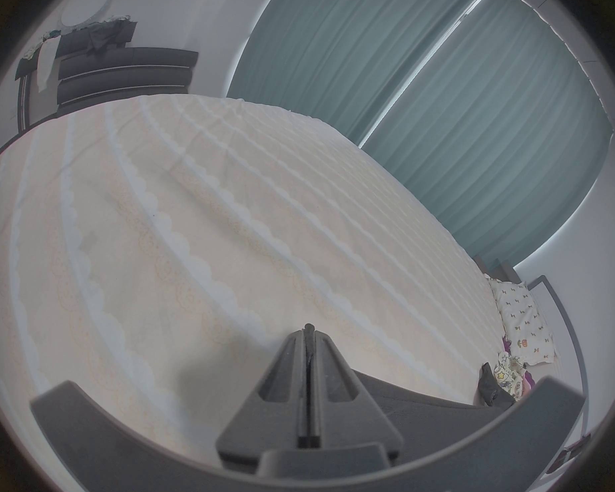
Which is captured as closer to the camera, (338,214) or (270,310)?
(270,310)

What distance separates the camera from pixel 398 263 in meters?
0.28

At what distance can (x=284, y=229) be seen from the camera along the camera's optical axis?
19.4 cm

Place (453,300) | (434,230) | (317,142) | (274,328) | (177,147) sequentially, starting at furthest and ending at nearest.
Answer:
(434,230) → (317,142) → (453,300) → (177,147) → (274,328)

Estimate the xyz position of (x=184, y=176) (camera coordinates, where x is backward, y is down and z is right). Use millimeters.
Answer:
(-165, -80, -141)

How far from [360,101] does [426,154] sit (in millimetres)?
629

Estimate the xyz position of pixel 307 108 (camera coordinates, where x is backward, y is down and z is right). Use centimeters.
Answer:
(-121.2, -116.0, -0.3)

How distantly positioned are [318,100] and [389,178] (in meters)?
0.97

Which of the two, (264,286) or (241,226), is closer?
(264,286)

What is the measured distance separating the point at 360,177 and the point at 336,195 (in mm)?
235

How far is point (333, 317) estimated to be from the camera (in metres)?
0.15

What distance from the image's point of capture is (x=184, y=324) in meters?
0.09

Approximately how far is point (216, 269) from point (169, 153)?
0.604ft

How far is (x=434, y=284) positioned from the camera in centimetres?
31.9

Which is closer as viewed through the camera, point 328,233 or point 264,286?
point 264,286

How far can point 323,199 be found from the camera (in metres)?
0.28

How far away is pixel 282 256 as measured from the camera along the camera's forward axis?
0.17m

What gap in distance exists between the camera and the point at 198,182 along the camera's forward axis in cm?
17.1

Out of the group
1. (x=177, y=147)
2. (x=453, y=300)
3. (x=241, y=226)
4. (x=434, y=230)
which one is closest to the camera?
(x=241, y=226)

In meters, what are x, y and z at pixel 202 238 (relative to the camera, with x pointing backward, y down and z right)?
(-0.136, -0.006, -0.091)

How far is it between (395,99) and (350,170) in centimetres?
104.1

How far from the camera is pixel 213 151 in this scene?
0.717 ft

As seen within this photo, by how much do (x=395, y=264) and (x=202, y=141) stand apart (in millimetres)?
379
